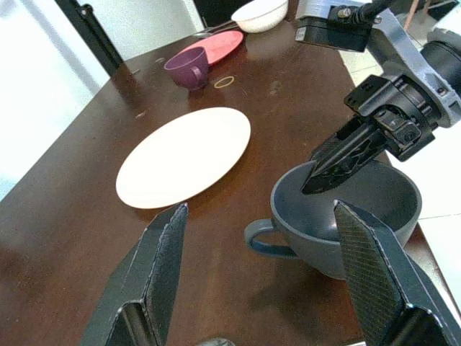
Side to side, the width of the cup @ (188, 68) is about 3.0in.
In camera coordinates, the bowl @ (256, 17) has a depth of 27.4in.
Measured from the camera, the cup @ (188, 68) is 22.4in away.
